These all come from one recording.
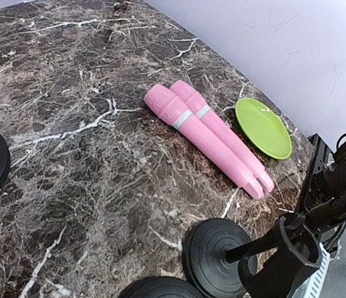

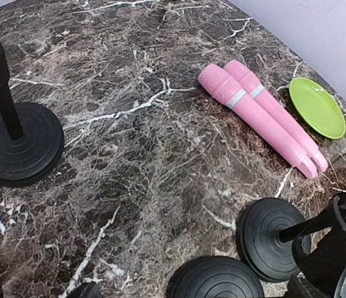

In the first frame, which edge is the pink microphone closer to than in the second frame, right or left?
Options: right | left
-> left
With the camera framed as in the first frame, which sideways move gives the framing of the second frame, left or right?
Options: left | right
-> left
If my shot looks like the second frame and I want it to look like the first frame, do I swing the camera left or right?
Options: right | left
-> right
